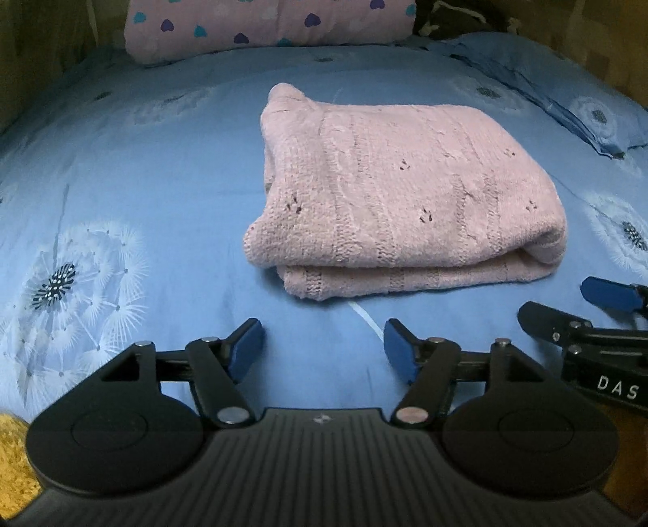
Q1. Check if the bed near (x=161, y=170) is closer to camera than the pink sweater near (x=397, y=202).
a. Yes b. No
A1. b. No

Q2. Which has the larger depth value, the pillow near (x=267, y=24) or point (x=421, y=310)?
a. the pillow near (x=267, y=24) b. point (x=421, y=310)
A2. a. the pillow near (x=267, y=24)

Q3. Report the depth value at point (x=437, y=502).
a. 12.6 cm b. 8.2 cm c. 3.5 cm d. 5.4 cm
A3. c. 3.5 cm

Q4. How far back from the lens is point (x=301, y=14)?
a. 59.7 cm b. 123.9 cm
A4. a. 59.7 cm

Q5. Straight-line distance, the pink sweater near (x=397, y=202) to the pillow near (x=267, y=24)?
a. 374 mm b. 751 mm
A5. b. 751 mm

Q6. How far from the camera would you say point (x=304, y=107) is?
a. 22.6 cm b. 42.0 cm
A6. a. 22.6 cm

